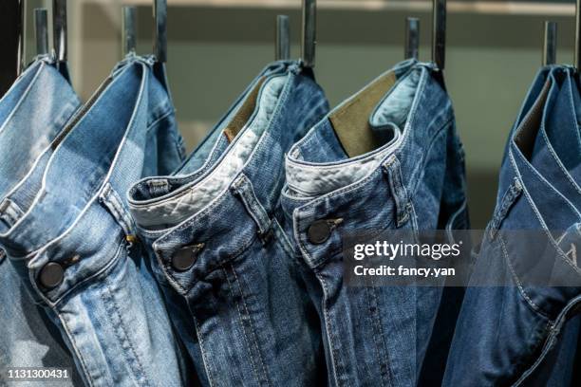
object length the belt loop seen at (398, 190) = 2.0 in
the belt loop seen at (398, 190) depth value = 36.9 in
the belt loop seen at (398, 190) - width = 0.4 in
